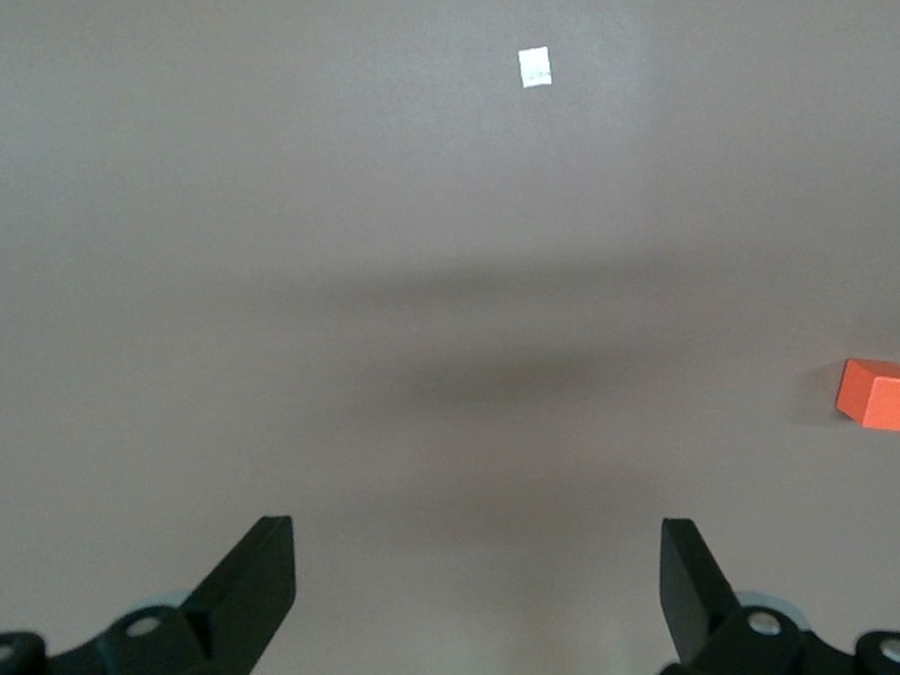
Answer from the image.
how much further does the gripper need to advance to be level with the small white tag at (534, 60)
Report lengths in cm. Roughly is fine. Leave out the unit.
37
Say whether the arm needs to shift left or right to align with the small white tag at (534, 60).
right
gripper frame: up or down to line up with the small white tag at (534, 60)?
up
